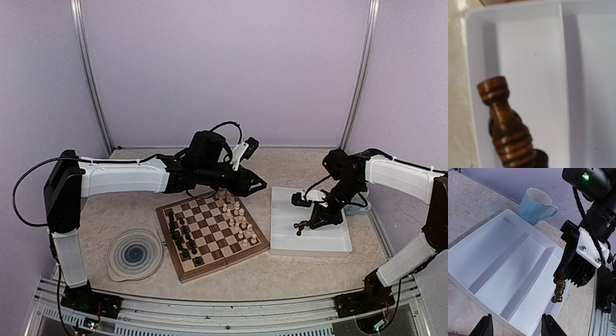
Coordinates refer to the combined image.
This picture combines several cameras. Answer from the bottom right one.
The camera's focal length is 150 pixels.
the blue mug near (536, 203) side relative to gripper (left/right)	right
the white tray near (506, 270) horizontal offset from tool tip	left 2.0 centimeters
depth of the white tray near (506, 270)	34.5 centimeters
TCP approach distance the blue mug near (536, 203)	32.5 centimeters
